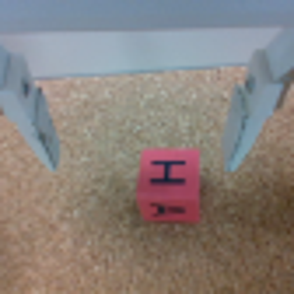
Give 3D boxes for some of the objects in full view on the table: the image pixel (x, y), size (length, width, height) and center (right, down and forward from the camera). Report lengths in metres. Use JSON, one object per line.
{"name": "pink letter cube", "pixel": [166, 180], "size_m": [0.036, 0.033, 0.036], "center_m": [0.015, 0.026, 0.229]}

